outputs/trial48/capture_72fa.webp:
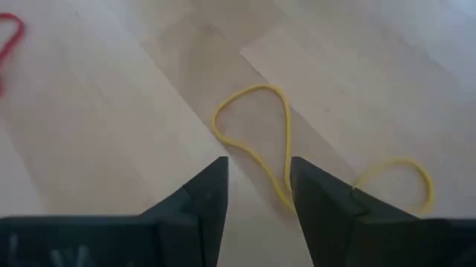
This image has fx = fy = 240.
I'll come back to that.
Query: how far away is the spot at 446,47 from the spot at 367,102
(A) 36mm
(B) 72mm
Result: (B)
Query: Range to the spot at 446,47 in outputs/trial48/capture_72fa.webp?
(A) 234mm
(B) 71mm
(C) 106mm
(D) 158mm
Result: (D)
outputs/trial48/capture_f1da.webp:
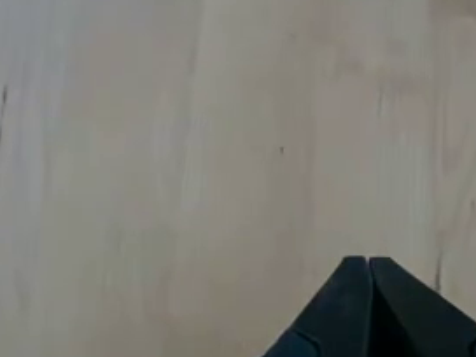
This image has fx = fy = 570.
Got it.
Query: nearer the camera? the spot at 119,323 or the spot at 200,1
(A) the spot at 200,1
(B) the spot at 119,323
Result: (B)
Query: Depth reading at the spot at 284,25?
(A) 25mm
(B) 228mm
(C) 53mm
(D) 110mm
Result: (B)
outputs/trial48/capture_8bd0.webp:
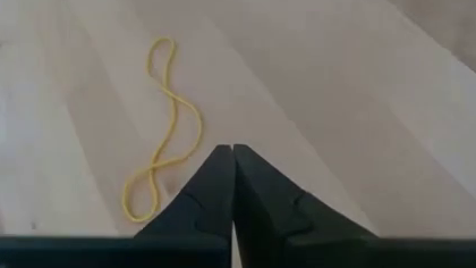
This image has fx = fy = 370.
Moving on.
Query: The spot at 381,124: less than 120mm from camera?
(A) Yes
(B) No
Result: (B)
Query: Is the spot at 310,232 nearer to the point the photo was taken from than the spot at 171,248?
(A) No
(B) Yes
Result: (A)
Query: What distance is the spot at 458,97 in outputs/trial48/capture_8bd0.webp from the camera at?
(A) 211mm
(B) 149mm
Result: (A)
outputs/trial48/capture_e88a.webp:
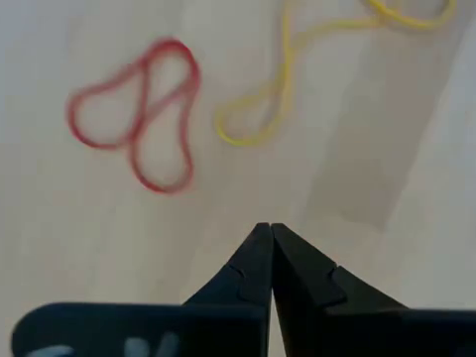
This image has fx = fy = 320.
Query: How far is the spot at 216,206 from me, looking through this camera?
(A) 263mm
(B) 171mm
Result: (B)
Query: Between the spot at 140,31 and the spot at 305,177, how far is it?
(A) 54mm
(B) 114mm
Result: (B)
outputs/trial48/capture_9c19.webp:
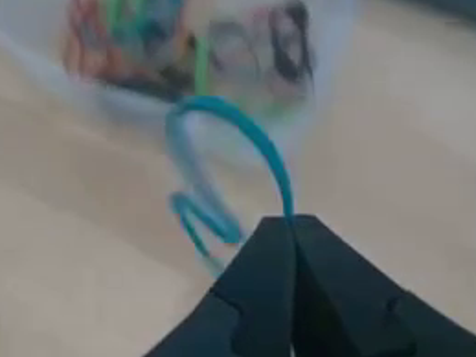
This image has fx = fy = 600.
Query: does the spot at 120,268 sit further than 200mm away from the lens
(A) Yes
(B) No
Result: (A)
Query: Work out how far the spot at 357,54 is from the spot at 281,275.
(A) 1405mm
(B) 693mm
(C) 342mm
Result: (C)
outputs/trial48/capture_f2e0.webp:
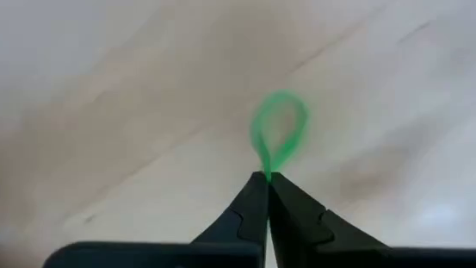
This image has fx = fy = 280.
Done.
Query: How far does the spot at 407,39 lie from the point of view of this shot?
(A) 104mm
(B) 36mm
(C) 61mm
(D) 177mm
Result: (A)
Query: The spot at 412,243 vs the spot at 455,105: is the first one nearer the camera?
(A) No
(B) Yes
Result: (A)
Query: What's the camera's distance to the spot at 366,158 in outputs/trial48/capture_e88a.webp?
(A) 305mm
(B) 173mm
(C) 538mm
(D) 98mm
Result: (B)
